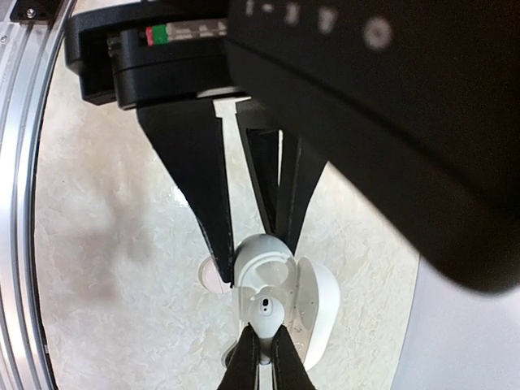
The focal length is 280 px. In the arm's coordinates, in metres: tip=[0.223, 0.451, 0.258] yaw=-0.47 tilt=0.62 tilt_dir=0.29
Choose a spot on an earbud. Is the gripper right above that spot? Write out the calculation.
Earbud: pixel (266, 313)
Where the gripper would land: (166, 237)
Error right in the picture ≈ -0.002 m
Error up in the picture ≈ 0.013 m (as if seen from straight overhead; perspective puts the point's pixel below the landing spot)
Picture right, in the arm's axes = (cos(yaw), sin(yaw)) = (cos(-0.47), sin(-0.47)) = (0.892, -0.453)
Picture up, in the arm's axes = (-sin(yaw), cos(yaw)) = (0.453, 0.892)
Move = error right · picture right + error up · picture up = -0.002 · (0.892, -0.453) + 0.013 · (0.453, 0.892) = (0.004, 0.013) m
Target = tip + move = (0.223, 0.451) + (0.004, 0.013) = (0.227, 0.464) m
Length of the move = √(0.004² + 0.013²) = 0.014 m
Lined up (within 0.02 m)? 0.014 < 0.02, so yes
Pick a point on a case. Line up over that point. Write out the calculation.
Case: pixel (262, 258)
Where the gripper would land: (166, 237)
Error right in the picture ≈ 0.002 m
Error up in the picture ≈ 0.029 m (as if seen from straight overhead; perspective puts the point's pixel below the landing spot)
Picture right, in the arm's axes = (cos(yaw), sin(yaw)) = (cos(-0.47), sin(-0.47)) = (0.892, -0.453)
Picture up, in the arm's axes = (-sin(yaw), cos(yaw)) = (0.453, 0.892)
Move = error right · picture right + error up · picture up = 0.002 · (0.892, -0.453) + 0.029 · (0.453, 0.892) = (0.015, 0.025) m
Target = tip + move = (0.223, 0.451) + (0.015, 0.025) = (0.238, 0.476) m
Length of the move = √(0.015² + 0.025²) = 0.029 m
Lined up already (within 0.02 m)? 0.029 ≥ 0.02, so no
